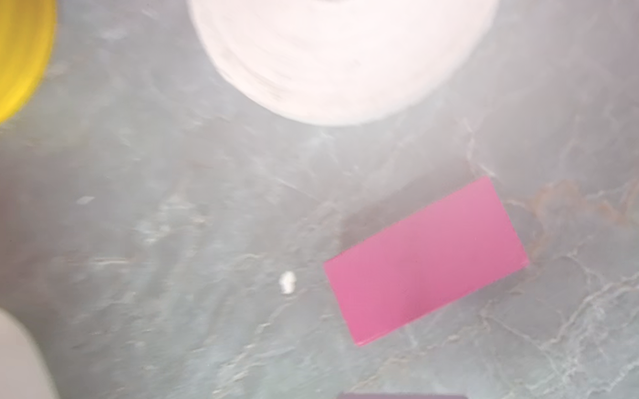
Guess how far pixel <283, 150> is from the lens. 0.172 meters.
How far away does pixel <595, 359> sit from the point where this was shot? 0.124 meters.
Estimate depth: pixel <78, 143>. 0.209 meters.
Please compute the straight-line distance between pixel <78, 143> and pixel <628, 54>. 0.218 meters.
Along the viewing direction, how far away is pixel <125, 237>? 0.195 meters.
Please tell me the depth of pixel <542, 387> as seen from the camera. 0.129 meters.
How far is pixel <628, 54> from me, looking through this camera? 0.129 meters.
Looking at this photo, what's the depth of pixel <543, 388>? 0.129 meters.
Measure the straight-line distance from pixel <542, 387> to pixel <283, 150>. 0.119 meters.
